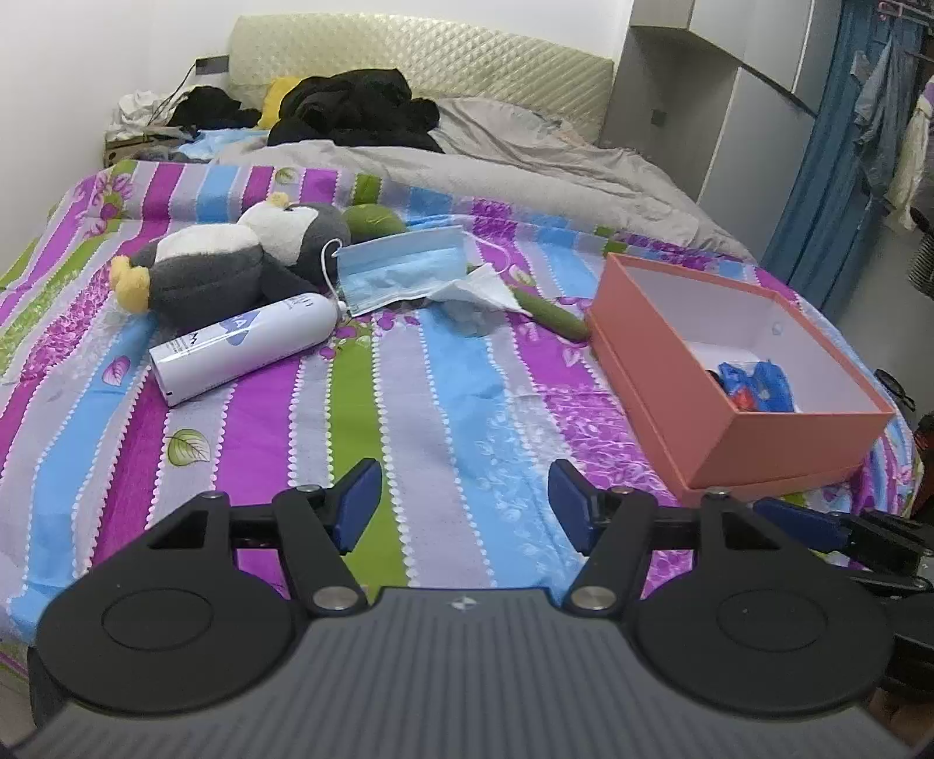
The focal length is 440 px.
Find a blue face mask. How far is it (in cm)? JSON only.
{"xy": [403, 270], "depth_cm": 54.3}
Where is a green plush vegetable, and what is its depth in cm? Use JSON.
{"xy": [555, 314], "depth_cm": 57.0}
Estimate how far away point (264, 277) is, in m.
0.469
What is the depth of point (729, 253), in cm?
97.8
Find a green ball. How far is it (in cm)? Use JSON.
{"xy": [372, 223], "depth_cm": 66.6}
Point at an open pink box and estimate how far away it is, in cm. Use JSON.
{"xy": [724, 433], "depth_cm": 30.1}
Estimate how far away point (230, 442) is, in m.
0.333
